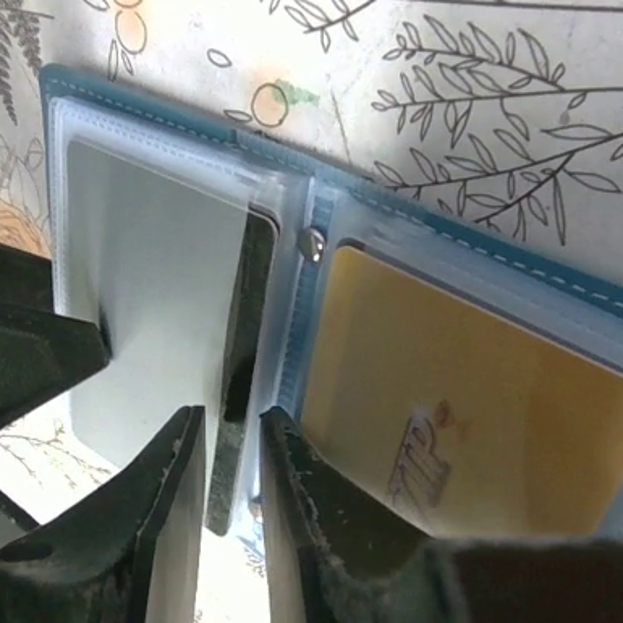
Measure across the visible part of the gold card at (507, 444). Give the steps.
Real size ≈ 5.6 cm
Opposite edges: (312, 352), (613, 495)
Apparent size = sqrt((613 - 312)^2 + (495 - 352)^2) = 333 px
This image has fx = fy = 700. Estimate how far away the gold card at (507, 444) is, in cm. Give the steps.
Distance = focal length * real size / apparent size = 700 * 5.6 / 333 = 11.8 cm
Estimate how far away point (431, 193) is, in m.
0.116
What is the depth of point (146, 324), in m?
0.161
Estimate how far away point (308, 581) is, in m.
0.068
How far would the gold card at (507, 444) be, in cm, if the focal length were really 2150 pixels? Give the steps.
Distance = focal length * real size / apparent size = 2150 * 5.6 / 333 = 36.2 cm
